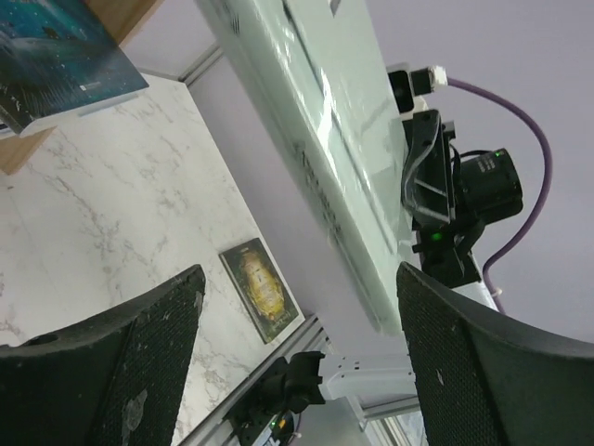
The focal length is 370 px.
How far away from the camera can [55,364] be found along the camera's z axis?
60mm

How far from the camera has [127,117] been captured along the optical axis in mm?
740

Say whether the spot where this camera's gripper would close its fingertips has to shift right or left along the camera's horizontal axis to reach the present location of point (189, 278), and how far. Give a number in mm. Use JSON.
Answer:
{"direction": "left", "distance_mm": 39}

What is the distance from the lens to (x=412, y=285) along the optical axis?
12.6cm

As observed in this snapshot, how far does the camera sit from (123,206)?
25.10 inches

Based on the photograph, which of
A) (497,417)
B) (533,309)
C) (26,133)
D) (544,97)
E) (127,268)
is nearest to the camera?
(497,417)

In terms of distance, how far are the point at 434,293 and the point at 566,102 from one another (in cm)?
76.6

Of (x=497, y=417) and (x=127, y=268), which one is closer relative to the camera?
(x=497, y=417)

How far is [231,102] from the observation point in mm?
958

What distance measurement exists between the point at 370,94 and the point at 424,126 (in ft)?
0.287

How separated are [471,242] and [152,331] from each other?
373mm

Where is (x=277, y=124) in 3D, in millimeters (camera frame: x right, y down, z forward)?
(-10, -41, 150)

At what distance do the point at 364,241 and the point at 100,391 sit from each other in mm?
130

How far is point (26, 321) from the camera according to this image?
1.462ft

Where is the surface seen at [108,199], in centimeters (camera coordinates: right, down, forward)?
(-33.2, -4.2, 61.7)

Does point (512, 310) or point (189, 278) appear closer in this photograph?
point (189, 278)

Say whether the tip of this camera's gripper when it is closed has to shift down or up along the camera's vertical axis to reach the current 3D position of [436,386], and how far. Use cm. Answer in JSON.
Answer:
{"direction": "down", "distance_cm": 2.8}

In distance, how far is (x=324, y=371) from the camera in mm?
614

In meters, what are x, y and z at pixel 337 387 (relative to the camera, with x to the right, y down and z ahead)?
(0.058, 0.272, 0.602)

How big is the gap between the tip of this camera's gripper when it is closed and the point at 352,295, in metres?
0.804

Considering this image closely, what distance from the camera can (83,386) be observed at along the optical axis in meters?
0.068

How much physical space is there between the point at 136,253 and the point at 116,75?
34.4 centimetres

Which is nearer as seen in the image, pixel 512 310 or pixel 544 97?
pixel 544 97

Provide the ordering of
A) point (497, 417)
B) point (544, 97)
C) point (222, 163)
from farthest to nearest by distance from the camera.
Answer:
point (222, 163), point (544, 97), point (497, 417)

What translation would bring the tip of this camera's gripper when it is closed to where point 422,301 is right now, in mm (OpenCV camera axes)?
(40, 6, -34)

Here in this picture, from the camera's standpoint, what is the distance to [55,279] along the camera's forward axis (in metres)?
0.493

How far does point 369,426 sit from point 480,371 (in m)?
1.006
